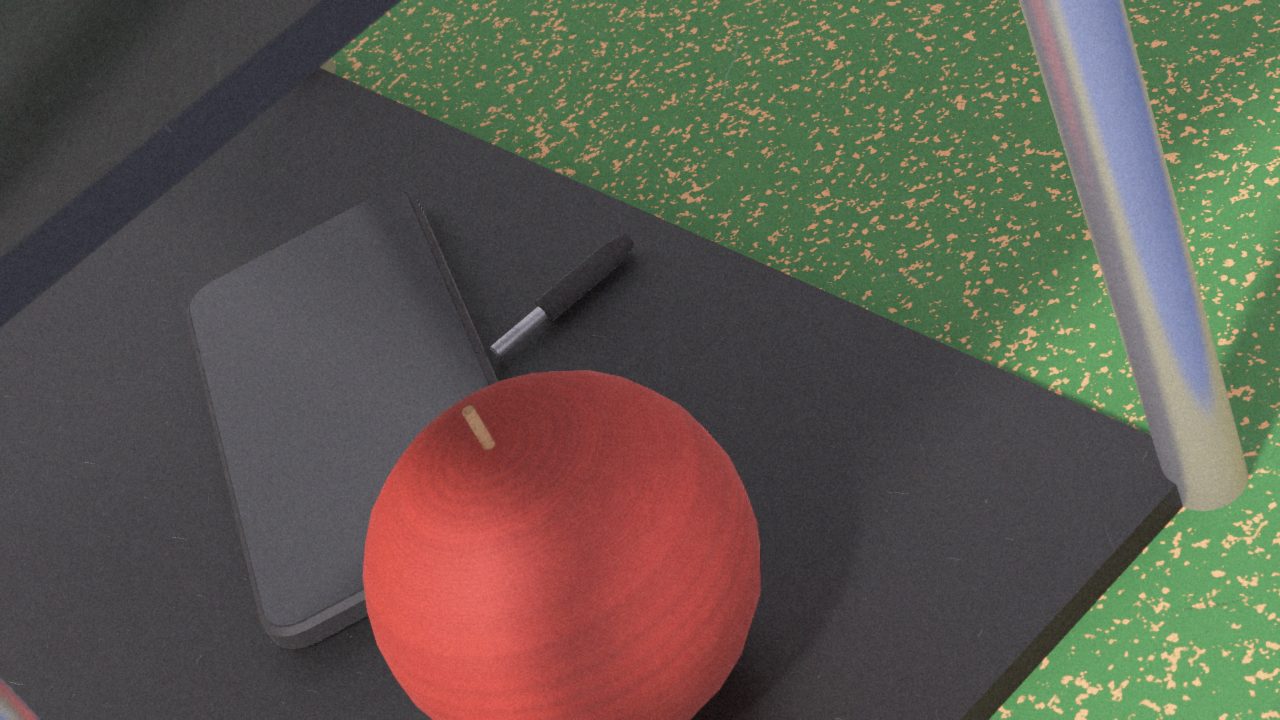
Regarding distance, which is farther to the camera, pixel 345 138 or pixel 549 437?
pixel 345 138

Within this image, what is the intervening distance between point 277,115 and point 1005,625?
1.142 feet

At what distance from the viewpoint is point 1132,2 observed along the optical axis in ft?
1.874

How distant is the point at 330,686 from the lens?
1.599 feet

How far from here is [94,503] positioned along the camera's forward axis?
571 mm

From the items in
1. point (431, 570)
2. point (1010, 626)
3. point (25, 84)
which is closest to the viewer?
point (25, 84)

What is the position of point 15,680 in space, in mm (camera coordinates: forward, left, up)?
(531, 159, -82)

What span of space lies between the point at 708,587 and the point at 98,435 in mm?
254

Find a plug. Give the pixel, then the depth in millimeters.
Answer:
(567, 291), 551 millimeters

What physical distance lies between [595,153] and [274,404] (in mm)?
125

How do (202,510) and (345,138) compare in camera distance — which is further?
(345,138)

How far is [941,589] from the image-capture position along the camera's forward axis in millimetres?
441

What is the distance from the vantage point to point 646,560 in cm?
39.5

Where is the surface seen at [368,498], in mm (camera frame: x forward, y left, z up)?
(517, 67, -34)

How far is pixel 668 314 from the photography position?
1.765 feet

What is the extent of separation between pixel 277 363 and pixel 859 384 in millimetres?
170

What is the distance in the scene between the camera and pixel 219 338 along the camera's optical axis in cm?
59.0

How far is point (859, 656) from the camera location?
436 mm
